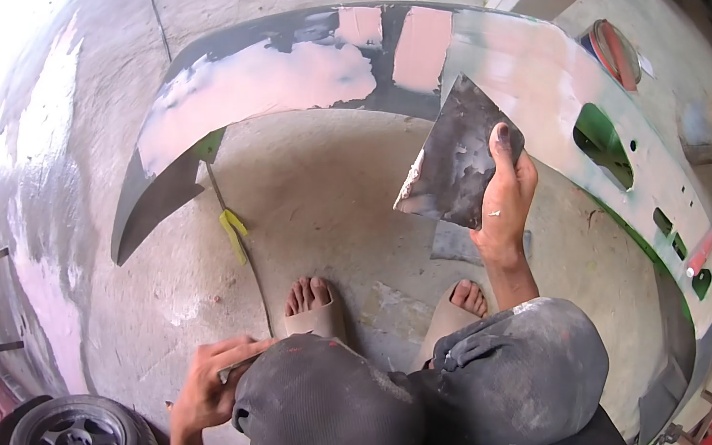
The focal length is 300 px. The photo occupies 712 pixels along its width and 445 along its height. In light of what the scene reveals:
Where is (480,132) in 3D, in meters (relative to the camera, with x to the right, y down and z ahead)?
(0.118, -0.089, 0.258)

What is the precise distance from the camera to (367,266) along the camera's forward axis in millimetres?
600

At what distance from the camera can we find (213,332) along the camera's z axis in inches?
23.99

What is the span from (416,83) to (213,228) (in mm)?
510

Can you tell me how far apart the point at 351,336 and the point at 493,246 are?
0.42 metres

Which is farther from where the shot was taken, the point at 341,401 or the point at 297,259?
the point at 297,259

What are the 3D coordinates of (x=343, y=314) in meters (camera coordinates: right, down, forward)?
(-0.028, 0.192, 0.603)

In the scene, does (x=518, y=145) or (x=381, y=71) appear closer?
(x=518, y=145)

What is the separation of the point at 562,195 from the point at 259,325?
0.77 m

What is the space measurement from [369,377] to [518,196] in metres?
0.20

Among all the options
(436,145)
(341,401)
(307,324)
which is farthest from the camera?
(307,324)

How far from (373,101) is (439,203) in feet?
0.45

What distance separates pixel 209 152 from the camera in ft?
1.86

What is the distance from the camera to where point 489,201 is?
0.844 ft

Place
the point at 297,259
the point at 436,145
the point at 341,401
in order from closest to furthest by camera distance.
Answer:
the point at 341,401 → the point at 436,145 → the point at 297,259

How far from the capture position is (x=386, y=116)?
58.7 centimetres

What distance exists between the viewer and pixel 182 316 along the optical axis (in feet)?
2.00

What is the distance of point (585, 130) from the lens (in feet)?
1.32

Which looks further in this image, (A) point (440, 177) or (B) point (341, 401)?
(A) point (440, 177)

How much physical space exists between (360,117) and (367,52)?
0.29m

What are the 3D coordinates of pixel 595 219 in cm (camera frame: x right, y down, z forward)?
(62.9, -2.4, 59.4)

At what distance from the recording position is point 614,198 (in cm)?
29.7

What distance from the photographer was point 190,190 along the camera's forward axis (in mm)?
567
